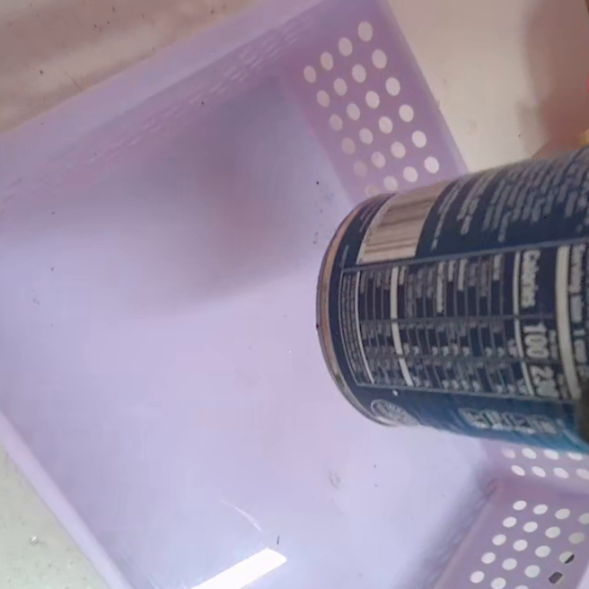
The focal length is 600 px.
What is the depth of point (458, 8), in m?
0.460
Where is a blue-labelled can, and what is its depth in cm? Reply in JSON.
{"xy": [529, 278], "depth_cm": 15.5}
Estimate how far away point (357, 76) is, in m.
0.329
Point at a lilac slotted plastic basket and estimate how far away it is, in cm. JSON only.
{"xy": [320, 551], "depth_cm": 33.8}
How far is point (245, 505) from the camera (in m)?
0.316
